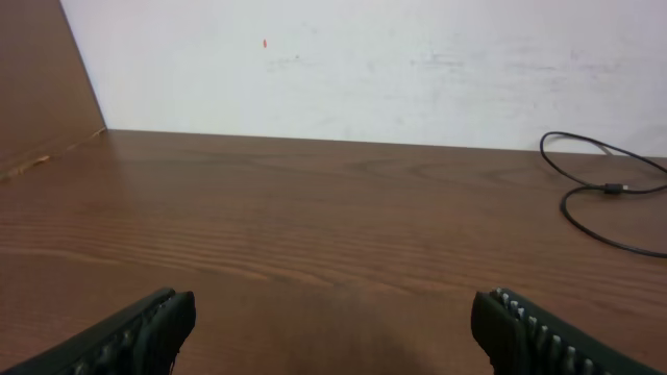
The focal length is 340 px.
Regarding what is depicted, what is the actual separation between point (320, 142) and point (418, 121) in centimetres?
17.8

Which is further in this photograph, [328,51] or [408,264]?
[328,51]

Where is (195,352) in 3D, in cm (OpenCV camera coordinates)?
(-11.1, 13.0, 26.5)

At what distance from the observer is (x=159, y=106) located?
641 millimetres

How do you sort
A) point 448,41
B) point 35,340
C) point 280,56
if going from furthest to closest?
1. point 280,56
2. point 448,41
3. point 35,340

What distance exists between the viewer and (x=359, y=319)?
293mm

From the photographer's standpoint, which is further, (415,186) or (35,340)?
(415,186)

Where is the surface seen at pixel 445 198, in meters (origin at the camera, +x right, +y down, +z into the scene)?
(0.148, 0.014, 0.459)

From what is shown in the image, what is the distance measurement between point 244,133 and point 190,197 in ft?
0.721

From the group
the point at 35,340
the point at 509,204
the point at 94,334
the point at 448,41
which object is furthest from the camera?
the point at 448,41

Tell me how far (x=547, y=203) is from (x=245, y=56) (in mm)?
514

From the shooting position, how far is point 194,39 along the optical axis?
569mm

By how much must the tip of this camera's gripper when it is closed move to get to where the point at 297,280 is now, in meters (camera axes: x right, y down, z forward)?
(-0.037, 0.057, 0.236)

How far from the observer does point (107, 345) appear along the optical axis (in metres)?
0.063

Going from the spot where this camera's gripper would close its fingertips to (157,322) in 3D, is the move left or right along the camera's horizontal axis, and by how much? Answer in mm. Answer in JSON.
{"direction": "left", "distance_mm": 41}

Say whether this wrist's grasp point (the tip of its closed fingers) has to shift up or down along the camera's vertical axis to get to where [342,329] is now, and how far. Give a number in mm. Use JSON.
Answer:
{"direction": "down", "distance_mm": 85}

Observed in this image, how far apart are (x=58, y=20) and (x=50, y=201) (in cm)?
33.3

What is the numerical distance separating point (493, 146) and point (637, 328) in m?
0.368

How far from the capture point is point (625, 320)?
29.0 centimetres

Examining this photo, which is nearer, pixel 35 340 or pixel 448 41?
pixel 35 340

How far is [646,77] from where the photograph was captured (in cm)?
51.2

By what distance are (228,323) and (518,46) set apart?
54.6cm

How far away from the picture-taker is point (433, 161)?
1.812 feet

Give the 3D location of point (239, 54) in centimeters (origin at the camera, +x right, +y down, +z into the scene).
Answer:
(-16.5, -22.7, 57.4)

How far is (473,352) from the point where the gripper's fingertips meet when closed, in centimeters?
22.4

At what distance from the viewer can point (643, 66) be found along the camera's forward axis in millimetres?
505

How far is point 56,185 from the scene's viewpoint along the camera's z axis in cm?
48.8
